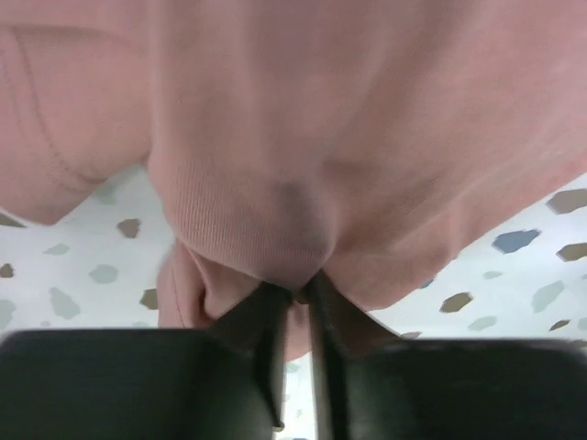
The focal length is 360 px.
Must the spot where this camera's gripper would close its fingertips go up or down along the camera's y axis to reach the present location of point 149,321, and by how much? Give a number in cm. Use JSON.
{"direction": "down", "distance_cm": 3.0}

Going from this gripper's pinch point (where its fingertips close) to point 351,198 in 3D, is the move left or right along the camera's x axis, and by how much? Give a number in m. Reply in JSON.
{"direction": "right", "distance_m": 0.018}

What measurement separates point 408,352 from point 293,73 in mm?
88

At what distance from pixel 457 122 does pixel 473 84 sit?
1.2 centimetres

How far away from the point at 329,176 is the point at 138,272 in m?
0.100

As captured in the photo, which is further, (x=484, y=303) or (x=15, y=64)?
(x=484, y=303)

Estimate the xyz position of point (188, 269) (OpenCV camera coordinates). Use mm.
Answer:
(-44, 17, 140)

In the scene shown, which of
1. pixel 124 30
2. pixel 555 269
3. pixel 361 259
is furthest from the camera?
pixel 555 269

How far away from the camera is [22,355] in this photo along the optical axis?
0.107ft

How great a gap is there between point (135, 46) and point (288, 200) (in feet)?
0.199

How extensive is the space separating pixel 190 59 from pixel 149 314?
0.127m

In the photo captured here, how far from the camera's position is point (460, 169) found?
124mm

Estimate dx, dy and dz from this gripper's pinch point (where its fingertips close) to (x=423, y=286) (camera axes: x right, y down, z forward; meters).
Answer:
(0.059, 0.011, 0.019)

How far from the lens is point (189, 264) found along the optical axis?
14.0 cm

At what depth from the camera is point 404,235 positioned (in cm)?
13.5

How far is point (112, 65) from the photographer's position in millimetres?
103

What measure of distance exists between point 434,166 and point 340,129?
0.036 metres

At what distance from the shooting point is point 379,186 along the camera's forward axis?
12.1 centimetres

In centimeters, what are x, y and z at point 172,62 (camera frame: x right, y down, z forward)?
(-3.5, -4.5, 9.9)

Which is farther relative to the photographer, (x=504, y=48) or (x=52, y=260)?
(x=52, y=260)

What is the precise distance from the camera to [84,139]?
4.44 inches

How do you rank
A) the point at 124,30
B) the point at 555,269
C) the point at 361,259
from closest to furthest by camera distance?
1. the point at 124,30
2. the point at 361,259
3. the point at 555,269

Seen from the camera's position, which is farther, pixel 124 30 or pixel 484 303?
pixel 484 303

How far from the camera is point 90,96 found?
0.107m

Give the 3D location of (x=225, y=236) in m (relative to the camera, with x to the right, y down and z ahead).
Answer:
(-0.024, 0.003, 0.113)

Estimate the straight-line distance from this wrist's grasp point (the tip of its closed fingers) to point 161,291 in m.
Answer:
0.063

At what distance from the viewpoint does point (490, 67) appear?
10.9 cm
